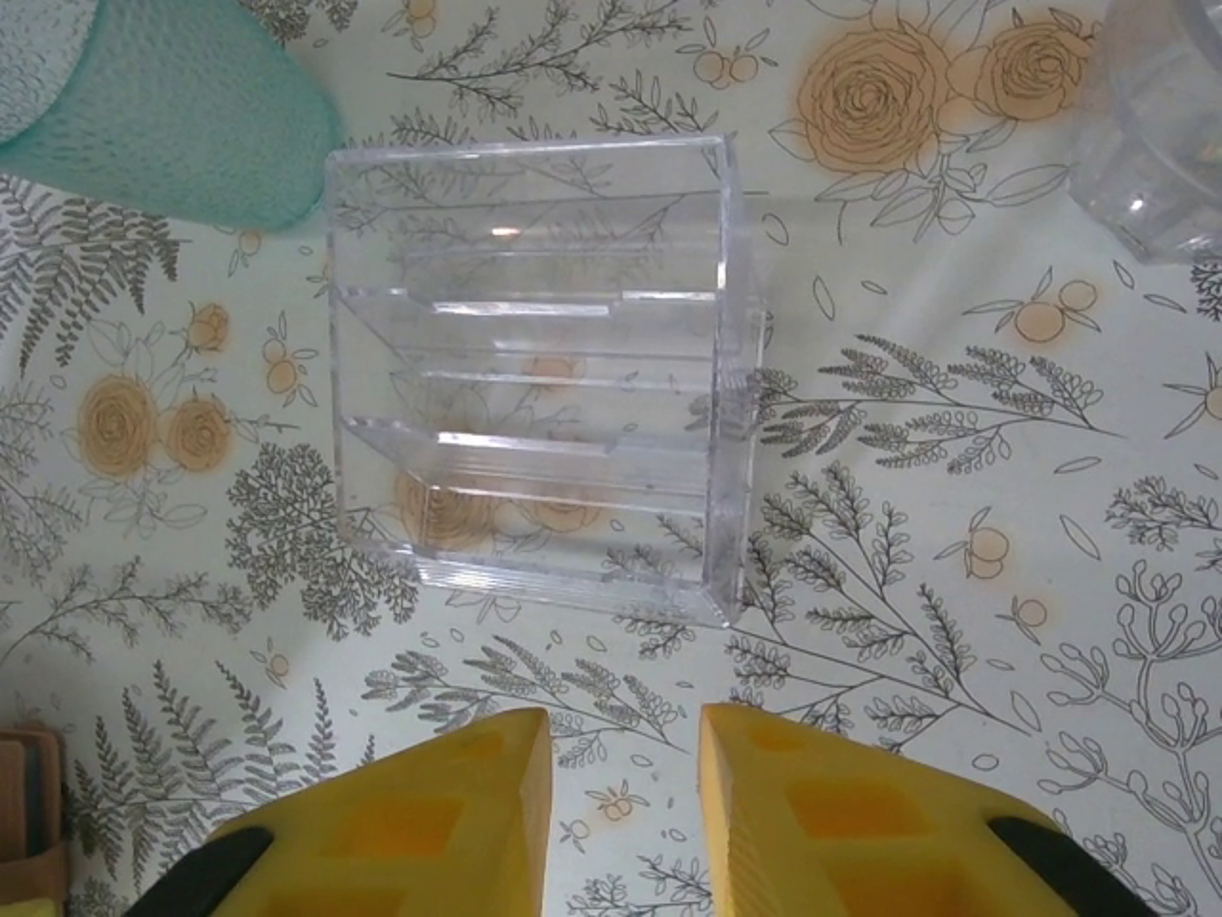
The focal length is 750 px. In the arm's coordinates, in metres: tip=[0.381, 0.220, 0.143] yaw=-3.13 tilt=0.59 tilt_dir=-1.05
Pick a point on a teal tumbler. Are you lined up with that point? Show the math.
Teal tumbler: at (174, 106)
Spot straight below the gripper: (757, 609)
Gap right in the image: about -0.135 m
Gap up in the image: about 0.135 m
Image right, in the arm's axes = (cos(yaw), sin(yaw)) = (cos(-3.13), sin(-3.13)) = (-1.000, -0.012)
Image up, in the arm's axes = (-sin(yaw), cos(yaw)) = (0.012, -1.000)
Move = gap right * image right + gap up * image up = -0.135 * (-1.000, -0.012) + 0.135 * (0.012, -1.000) = (0.137, -0.133) m
Goal = tip + move = (0.381, 0.220) + (0.137, -0.133) = (0.518, 0.087) m
Length of the move = sqrt(0.137^2 + (-0.133)^2) = 0.191 m
Lined up (within 0.02 m)? 0.191 >= 0.02, so no
